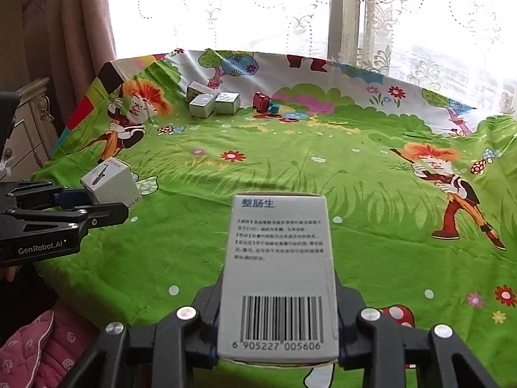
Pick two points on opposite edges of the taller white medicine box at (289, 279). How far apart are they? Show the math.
Real size ~ 4.0 cm
Opposite edges: (223, 279), (336, 279)
Size in the image = 336 - 223 = 113 px
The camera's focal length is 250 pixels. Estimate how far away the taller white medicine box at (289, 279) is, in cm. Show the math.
Distance = focal length * real size / size in the image = 250 * 4.0 / 113 = 8.8 cm
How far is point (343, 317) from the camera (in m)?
0.08
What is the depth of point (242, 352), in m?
0.07
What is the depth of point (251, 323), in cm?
7.4
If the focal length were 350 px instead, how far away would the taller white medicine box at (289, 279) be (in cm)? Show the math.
Distance = focal length * real size / size in the image = 350 * 4.0 / 113 = 12.4 cm
